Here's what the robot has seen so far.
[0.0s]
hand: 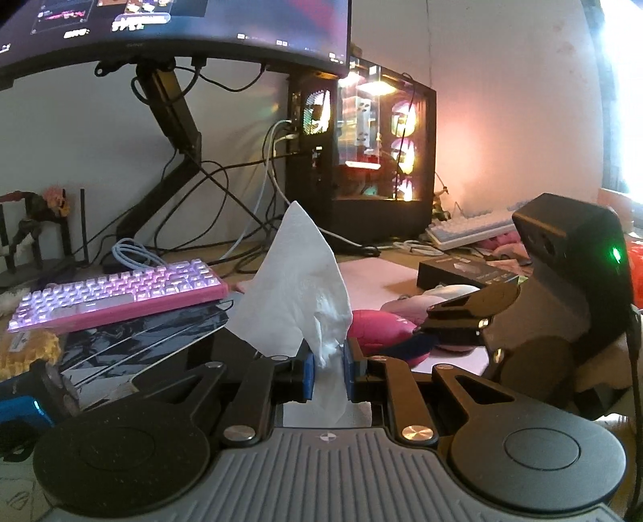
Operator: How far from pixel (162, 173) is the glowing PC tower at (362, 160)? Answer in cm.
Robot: around 45.3 cm
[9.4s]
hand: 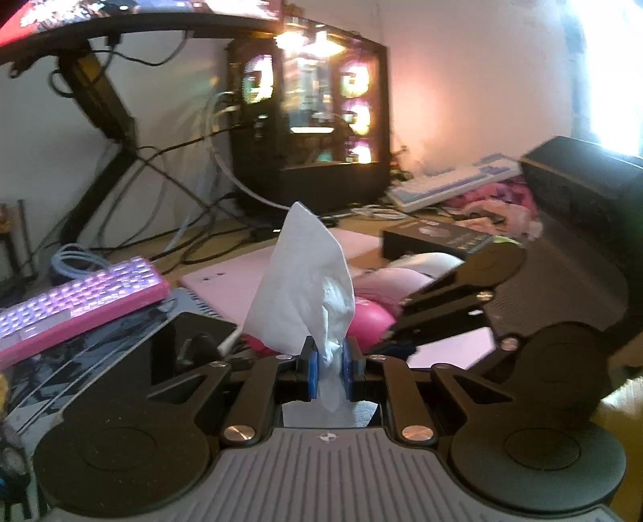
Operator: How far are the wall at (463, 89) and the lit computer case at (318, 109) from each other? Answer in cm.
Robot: around 53.1 cm
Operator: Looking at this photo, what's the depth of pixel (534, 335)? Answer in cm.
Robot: around 10.4 cm
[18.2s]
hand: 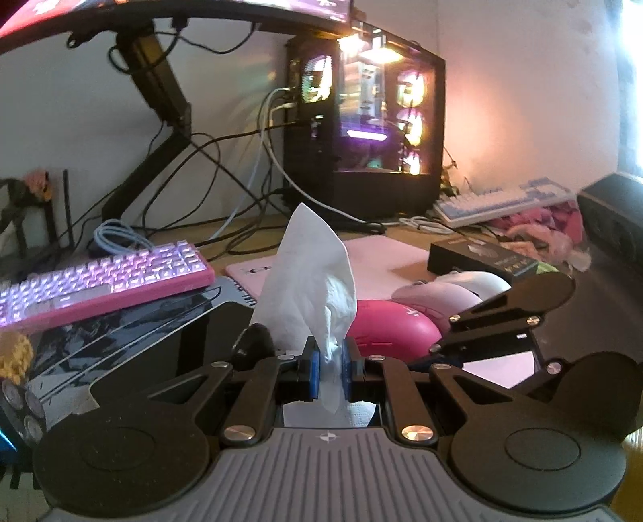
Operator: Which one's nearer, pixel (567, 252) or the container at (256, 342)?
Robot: the container at (256, 342)
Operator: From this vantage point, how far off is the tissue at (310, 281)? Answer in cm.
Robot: around 15.0 cm
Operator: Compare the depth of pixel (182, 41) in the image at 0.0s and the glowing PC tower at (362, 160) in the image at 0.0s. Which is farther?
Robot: the glowing PC tower at (362, 160) in the image at 0.0s
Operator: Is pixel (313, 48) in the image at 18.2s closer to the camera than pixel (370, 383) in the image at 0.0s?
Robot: no
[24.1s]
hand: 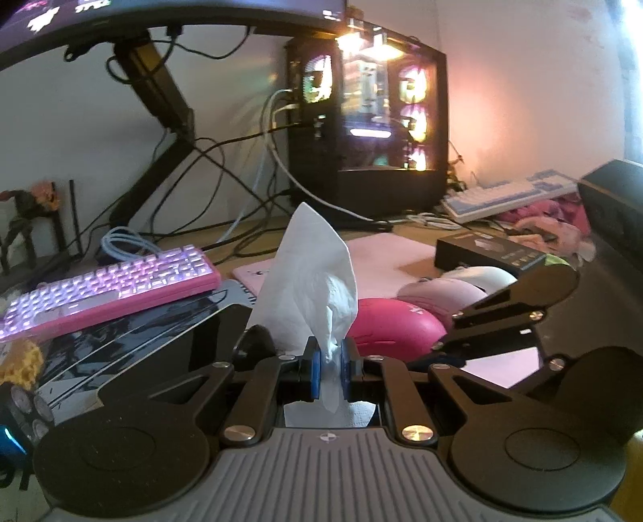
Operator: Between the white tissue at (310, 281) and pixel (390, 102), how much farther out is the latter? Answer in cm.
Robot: around 49.5 cm
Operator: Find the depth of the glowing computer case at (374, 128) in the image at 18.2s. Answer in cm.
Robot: around 60.0 cm
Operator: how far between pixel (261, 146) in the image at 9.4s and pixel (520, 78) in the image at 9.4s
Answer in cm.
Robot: around 78.2 cm
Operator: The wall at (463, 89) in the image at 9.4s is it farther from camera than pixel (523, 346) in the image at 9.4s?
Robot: yes
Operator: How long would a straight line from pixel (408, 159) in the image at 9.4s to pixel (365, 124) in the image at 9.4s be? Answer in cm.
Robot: around 22.9 cm
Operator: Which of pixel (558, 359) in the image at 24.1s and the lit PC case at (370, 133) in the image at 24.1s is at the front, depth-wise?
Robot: pixel (558, 359) in the image at 24.1s
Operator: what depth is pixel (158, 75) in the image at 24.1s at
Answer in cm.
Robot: around 34.1 cm
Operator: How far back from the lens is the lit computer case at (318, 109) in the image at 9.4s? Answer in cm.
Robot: around 58.4 cm
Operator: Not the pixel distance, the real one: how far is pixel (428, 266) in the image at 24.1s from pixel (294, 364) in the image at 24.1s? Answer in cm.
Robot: around 32.3 cm
